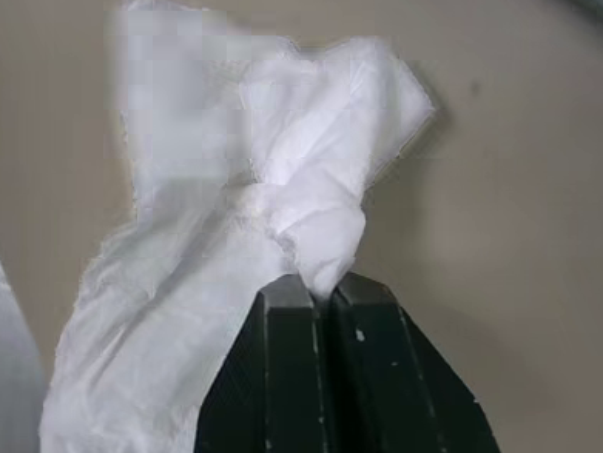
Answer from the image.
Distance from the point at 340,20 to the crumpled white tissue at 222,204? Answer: around 1.7 inches
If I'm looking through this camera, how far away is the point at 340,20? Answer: around 4.6 inches
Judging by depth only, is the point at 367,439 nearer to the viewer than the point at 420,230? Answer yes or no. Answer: yes
